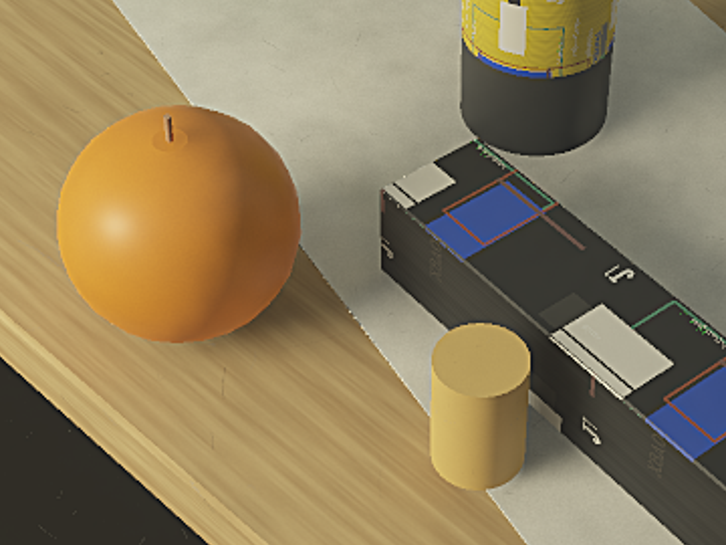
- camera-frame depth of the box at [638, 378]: 57.3 centimeters.
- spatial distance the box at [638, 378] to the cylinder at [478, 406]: 5.3 centimeters.
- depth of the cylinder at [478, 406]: 56.5 centimeters.
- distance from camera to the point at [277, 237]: 61.0 centimeters.
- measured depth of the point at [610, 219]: 68.4 centimeters.
